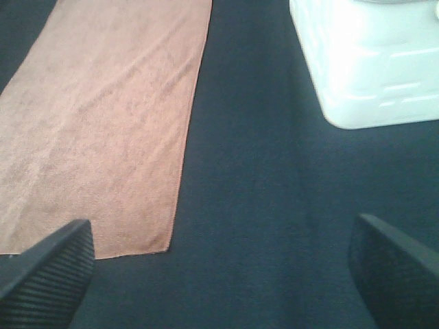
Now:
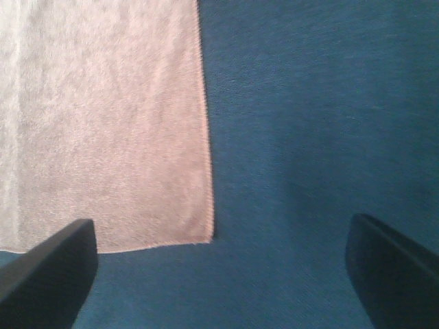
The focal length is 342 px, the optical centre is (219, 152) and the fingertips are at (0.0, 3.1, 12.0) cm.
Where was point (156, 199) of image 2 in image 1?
[132, 224]
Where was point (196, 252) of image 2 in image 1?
[152, 262]
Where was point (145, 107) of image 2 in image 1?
[141, 168]
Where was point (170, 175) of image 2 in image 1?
[147, 209]
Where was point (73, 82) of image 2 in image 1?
[95, 148]
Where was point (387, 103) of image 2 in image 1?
[282, 183]
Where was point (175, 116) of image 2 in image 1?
[160, 175]
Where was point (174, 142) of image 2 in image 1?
[156, 189]
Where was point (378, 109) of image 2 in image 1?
[278, 185]
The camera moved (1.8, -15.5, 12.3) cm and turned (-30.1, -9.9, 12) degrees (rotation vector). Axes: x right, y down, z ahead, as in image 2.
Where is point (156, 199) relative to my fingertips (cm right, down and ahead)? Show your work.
Same point in image 1: (132, 224)
Lens distortion: small
With the camera's turn undone = (132, 224) rotated by (30.1, 9.9, -12) degrees = (190, 51)
Disparity in y = 51 - 199 = -148 px
Pixels from centre = 51 - 152 = -101 px
Depth = (focal length · move down - pixels from centre · move ahead) / disparity = (342 · (-15.5) - (-101) · 12.3) / (-148) = (-5301 - (-1242.3)) / (-148) = -4058.7 / (-148) = 27.4 cm
Right of the camera = (x - centre x) · depth / focal length = (156 - 219) · 27.4 / 342 = -5.0 cm
Down from the camera = (y - centre y) · depth / focal length = (199 - 152) · 27.4 / 342 = 3.8 cm
Offset = (right, down, depth) - fingertips = (-5.0, 3.8, 27.4) - (0.0, 3.1, 12.0) = (-5.0, 0.7, 15.4) cm
Between the fingers? no
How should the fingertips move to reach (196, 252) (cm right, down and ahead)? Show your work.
Same point in image 1: (152, 262)
Lens distortion: small
With the camera's turn undone = (152, 262) rotated by (30.1, 9.9, -12) degrees = (218, 83)
Disparity in y = 83 - 252 = -169 px
Pixels from centre = 83 - 152 = -69 px
Depth = (focal length · move down - pixels from centre · move ahead) / disparity = (342 · (-15.5) - (-69) · 12.3) / (-169) = (-5301 - (-848.7)) / (-169) = -4452.3 / (-169) = 26.3 cm
Right of the camera = (x - centre x) · depth / focal length = (196 - 219) · 26.3 / 342 = -1.8 cm
Down from the camera = (y - centre y) · depth / focal length = (252 - 152) · 26.3 / 342 = 7.7 cm
Offset = (right, down, depth) - fingertips = (-1.8, 7.7, 26.3) - (0.0, 3.1, 12.0) = (-1.8, 4.6, 14.3) cm
Between the fingers? no
